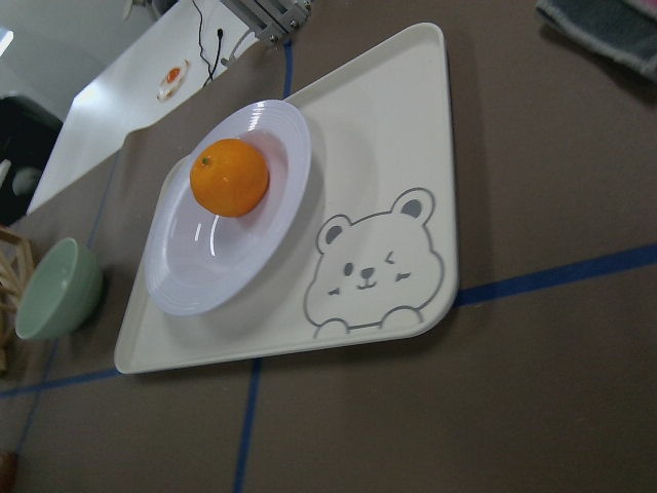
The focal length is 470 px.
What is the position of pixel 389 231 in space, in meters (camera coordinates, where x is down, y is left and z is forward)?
(-0.010, -0.045, 0.348)

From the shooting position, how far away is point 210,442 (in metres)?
0.40

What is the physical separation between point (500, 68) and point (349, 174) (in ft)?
0.46

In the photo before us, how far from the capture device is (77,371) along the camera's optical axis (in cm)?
59.3

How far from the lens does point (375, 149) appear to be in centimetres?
39.1

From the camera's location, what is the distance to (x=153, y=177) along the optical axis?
2.146 ft

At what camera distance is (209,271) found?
1.443ft

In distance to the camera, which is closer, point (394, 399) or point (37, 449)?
point (394, 399)

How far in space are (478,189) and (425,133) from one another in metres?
0.07

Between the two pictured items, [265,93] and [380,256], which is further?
[265,93]

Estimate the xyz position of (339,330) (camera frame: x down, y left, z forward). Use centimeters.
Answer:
(6.2, -0.8, 34.4)

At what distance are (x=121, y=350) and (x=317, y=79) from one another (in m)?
0.36

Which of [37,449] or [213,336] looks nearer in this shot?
[213,336]

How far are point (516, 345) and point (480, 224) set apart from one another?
0.08 meters

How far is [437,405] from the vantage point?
281mm

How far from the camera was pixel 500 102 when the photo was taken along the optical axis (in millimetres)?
325

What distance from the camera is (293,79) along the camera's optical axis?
1.694 feet

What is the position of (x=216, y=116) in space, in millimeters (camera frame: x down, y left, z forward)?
(-161, 141, 593)

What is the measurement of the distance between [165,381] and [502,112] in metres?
0.39

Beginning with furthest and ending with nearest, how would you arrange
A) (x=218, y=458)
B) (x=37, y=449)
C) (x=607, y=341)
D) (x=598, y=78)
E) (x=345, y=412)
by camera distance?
1. (x=37, y=449)
2. (x=218, y=458)
3. (x=345, y=412)
4. (x=598, y=78)
5. (x=607, y=341)

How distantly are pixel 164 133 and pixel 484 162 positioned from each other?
51.6cm

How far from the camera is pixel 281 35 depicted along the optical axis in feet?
1.83

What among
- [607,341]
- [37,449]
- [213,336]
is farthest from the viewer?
[37,449]
